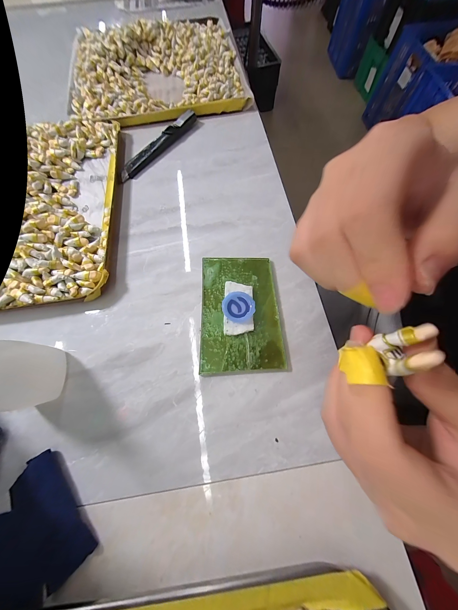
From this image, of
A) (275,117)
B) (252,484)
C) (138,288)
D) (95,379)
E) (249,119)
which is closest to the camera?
(252,484)

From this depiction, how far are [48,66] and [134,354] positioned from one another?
57.8cm

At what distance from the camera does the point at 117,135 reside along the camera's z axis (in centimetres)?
24.5

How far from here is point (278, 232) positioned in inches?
8.21

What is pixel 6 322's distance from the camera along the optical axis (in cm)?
18.1

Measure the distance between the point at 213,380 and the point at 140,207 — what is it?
19.8cm

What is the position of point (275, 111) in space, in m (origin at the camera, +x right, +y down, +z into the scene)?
(0.292, -1.213, 1.282)

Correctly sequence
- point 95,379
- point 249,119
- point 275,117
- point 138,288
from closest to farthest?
point 95,379, point 138,288, point 249,119, point 275,117

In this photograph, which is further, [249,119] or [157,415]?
[249,119]

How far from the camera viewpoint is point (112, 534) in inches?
5.20

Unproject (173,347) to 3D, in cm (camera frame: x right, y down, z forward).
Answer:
(-4.7, 3.6, 17.3)

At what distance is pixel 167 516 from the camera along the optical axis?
0.134 m

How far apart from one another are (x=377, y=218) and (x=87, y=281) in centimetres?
21.0

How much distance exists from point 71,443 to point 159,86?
44.3 cm

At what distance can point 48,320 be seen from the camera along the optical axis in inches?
7.16

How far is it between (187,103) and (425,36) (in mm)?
1681

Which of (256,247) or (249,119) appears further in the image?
(249,119)

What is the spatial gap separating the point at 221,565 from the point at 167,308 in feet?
0.575

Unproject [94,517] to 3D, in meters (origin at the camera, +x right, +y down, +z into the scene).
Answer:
(-0.088, 0.140, 0.134)

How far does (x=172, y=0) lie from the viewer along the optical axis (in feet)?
1.239

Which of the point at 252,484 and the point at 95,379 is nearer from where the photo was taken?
the point at 252,484

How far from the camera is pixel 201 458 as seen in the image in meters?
0.146

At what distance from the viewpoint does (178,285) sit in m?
0.192
